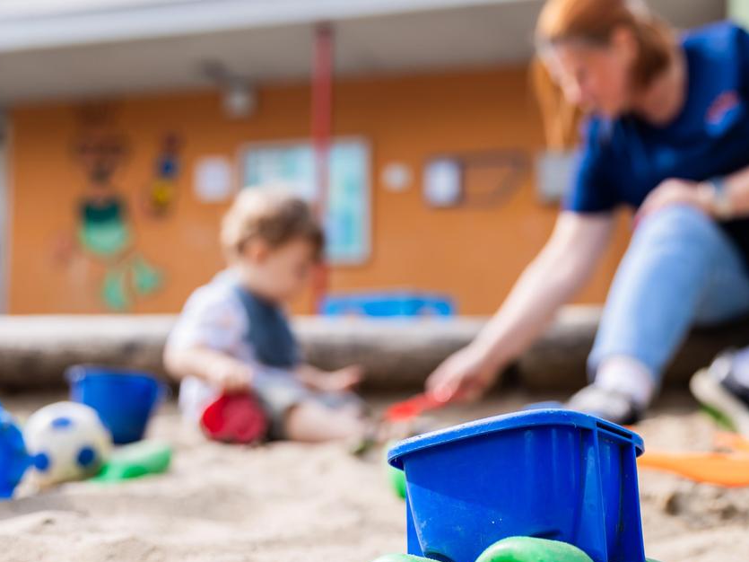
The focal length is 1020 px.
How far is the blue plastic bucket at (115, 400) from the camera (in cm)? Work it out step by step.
Opposite edges: (69, 394), (164, 394)
True span ≈ 22.2 cm
Span in pixels = 164 − 69 = 95 px
Depth = focal length × true span / span in pixels = 1020 × 22.2 / 95 = 238.4 cm
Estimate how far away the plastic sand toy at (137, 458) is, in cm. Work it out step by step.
Opposite edges: (94, 478), (170, 463)
True span ≈ 14.8 cm
Span in pixels = √((170 − 94)² + (478 − 463)²) = 77 px
Depth = focal length × true span / span in pixels = 1020 × 14.8 / 77 = 196.1 cm
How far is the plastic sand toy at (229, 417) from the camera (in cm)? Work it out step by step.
Opposite edges: (199, 419), (268, 419)
True span ≈ 16.7 cm
Span in pixels = 268 − 199 = 69 px
Depth = focal length × true span / span in pixels = 1020 × 16.7 / 69 = 246.9 cm
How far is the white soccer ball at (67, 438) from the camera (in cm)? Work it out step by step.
Opposite edges: (28, 452), (107, 430)
True span ≈ 15.3 cm
Span in pixels = √((107 − 28)² + (452 − 430)²) = 82 px
Depth = focal length × true span / span in pixels = 1020 × 15.3 / 82 = 190.3 cm
